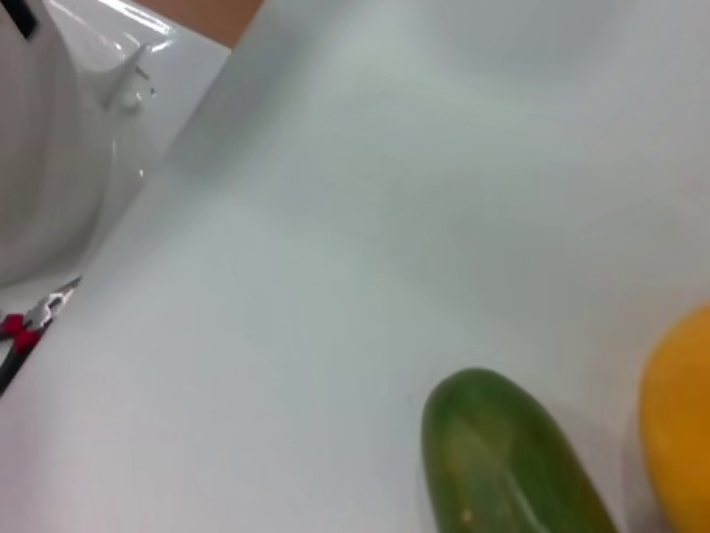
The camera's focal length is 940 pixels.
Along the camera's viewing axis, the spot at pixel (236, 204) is 11.9 inches out.
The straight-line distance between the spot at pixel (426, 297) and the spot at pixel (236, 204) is 2.7 inches.
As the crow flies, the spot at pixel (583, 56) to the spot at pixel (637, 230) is 2.5 inches.
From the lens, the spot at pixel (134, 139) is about 29.5 inches away.
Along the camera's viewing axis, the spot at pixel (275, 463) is 11.1 inches out.
